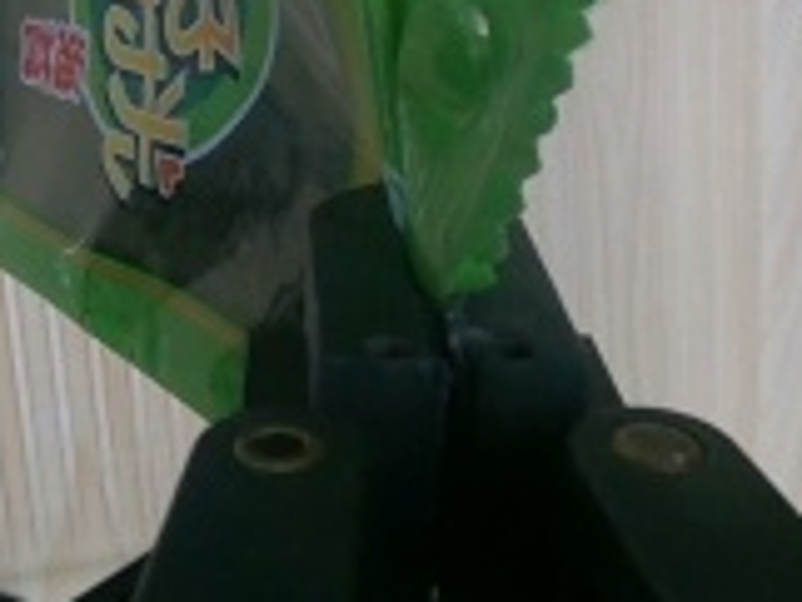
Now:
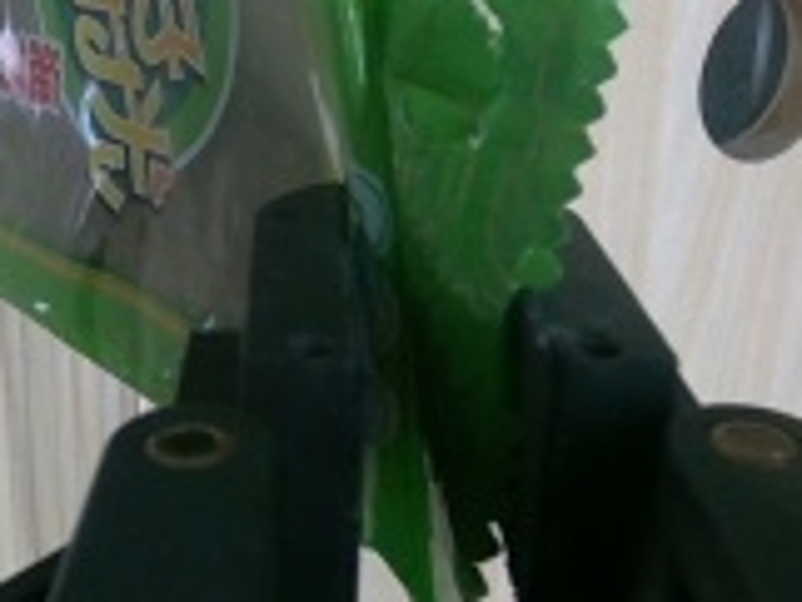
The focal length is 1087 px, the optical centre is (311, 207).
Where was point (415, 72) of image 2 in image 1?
moved
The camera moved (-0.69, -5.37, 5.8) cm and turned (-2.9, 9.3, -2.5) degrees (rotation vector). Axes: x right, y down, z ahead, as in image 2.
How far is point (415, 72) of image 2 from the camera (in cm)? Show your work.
Same point in image 1: it moved, so can't triangulate
Depth ≈ 8.8 cm
